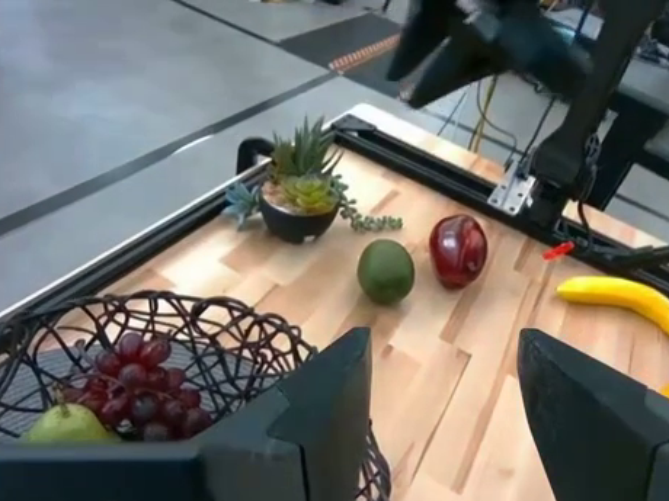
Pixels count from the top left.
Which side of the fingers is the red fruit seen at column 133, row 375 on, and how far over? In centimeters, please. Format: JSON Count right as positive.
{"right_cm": -20.2}
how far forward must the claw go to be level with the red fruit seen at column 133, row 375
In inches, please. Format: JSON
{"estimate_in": 7.3}
